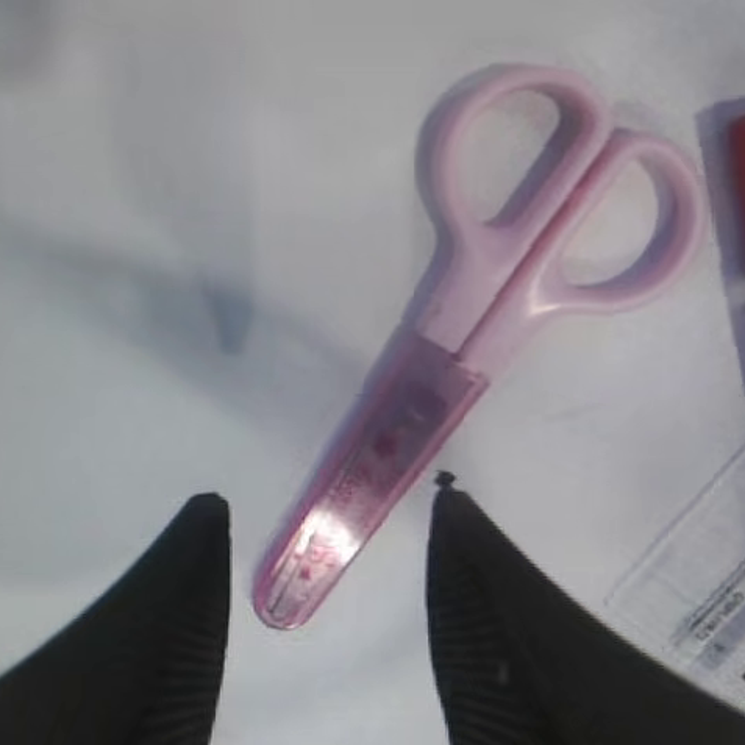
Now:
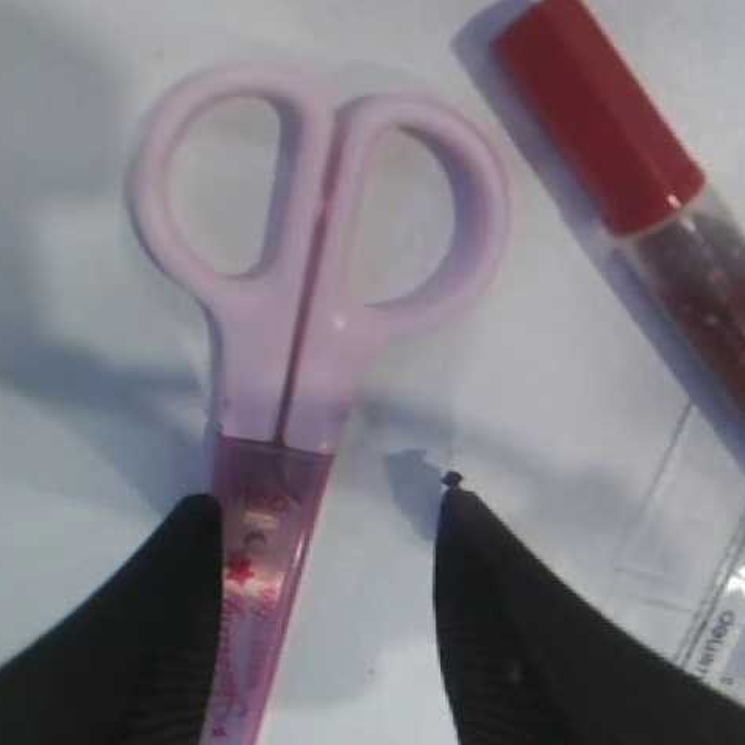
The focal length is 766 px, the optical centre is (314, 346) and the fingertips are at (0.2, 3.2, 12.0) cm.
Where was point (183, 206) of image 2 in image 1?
[466, 157]
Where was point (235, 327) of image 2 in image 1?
[465, 258]
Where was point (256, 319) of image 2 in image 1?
[484, 260]
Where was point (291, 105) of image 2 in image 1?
[582, 115]
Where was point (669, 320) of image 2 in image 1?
out of view
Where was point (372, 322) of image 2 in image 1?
[563, 295]
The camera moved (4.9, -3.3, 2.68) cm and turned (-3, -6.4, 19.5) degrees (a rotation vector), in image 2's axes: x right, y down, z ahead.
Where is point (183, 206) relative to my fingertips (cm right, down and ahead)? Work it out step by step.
Same point in image 1: (466, 157)
Lens distortion: small
Corrected for the turn = (466, 157) rotated by (3, 6.4, -19.5) degrees = (476, 53)
Shift in x = 476 − 183 = 293 px
Pixels from centre = 476 − 314 = 162 px
Depth = (focal length × move right − pixels from centre × move ahead) / shift = (766 × 4.9 − 162 × 2.68) / 293 = (3753.4 − 434.16) / 293 = 3319.24 / 293 = 11.3 cm
Right of the camera = (x − centre x) × depth / focal length = (183 − 314) × 11.3 / 766 = -1.9 cm
Down from the camera = (y − centre y) × depth / focal length = (206 − 346) × 11.3 / 766 = -2.1 cm
From the fingertips = (right, down, depth) − fingertips = (-1.9, -2.1, 11.3) − (0.2, 3.2, 12.0) = (-2.1, -5.3, -0.7) cm
If I closed now, would that point be between the fingertips? no
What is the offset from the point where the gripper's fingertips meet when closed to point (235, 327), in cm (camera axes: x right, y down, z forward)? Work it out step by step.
Same point in image 1: (465, 258)
Lens distortion: small
Corrected for the turn = (465, 258) rotated by (3, 6.4, -19.5) degrees = (510, 153)
Shift in x = 510 − 235 = 275 px
Pixels from centre = 510 − 314 = 196 px
Depth = (focal length × move right − pixels from centre × move ahead) / shift = (766 × 4.9 − 196 × 2.68) / 275 = (3753.4 − 525.28) / 275 = 3228.12 / 275 = 11.7 cm
Right of the camera = (x − centre x) × depth / focal length = (235 − 314) × 11.7 / 766 = -1.2 cm
Down from the camera = (y − centre y) × depth / focal length = (327 − 346) × 11.7 / 766 = -0.3 cm
From the fingertips = (right, down, depth) − fingertips = (-1.2, -0.3, 11.7) − (0.2, 3.2, 12.0) = (-1.4, -3.5, -0.3) cm
If I closed now, would that point be between the fingertips? no
